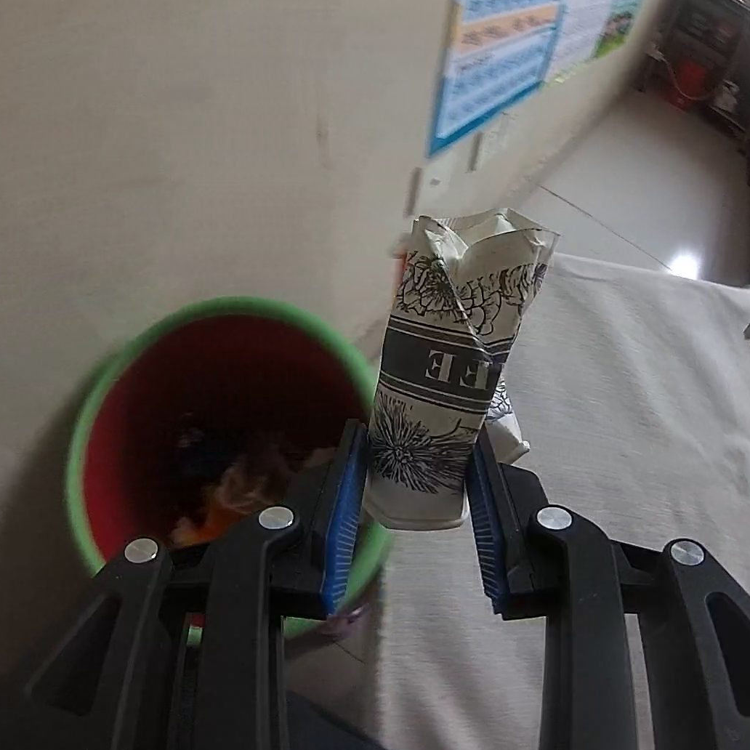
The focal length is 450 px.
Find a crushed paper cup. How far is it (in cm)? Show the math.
Location: (472, 273)
Edge pixels: (383, 346), (498, 385)
Apparent size = √((498 − 383)² + (385 − 346)²) = 121 px
True size ≈ 3.0 cm
Distance from the camera = focal length × true size ÷ apparent size = 450 × 3.0 ÷ 121 = 11.2 cm
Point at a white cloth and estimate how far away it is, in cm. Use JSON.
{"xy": [658, 427], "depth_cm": 33.6}
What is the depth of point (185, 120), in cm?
24.6
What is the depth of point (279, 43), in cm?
26.8
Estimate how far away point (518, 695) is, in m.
0.212
